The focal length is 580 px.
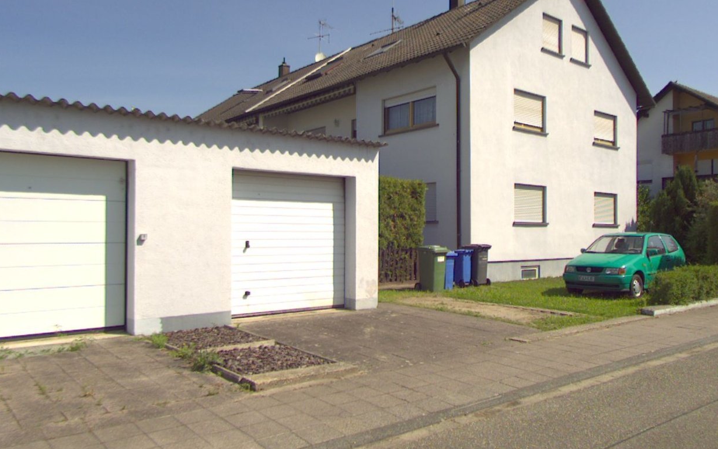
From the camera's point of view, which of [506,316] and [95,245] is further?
[506,316]

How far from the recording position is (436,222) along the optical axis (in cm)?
1729

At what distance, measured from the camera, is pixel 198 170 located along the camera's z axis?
328 inches

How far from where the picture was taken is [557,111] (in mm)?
19001

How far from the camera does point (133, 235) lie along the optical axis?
25.6 feet

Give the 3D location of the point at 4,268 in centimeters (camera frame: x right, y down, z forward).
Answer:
(-432, 51, 711)

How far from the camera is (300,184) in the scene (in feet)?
32.3

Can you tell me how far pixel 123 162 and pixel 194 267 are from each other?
1688 mm

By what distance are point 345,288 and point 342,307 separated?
0.34 m

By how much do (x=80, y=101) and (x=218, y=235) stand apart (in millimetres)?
2530

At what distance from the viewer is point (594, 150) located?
67.2 ft

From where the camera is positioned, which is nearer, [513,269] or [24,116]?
[24,116]

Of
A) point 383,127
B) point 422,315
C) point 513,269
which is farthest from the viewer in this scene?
point 383,127

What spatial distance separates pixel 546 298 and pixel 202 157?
7338mm

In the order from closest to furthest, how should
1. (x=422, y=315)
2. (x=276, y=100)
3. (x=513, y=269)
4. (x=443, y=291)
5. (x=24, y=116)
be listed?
1. (x=24, y=116)
2. (x=422, y=315)
3. (x=443, y=291)
4. (x=513, y=269)
5. (x=276, y=100)

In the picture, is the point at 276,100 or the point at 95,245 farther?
the point at 276,100

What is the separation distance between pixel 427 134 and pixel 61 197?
11940 mm

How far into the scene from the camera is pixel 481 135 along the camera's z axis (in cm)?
1649

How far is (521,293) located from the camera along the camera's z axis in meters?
13.0

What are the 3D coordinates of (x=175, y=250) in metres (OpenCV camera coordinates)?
(-2.55, 0.34, 8.11)

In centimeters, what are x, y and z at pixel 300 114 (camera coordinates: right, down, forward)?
(-258, -465, 2550)

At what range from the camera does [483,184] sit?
654 inches

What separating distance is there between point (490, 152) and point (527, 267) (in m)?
3.80
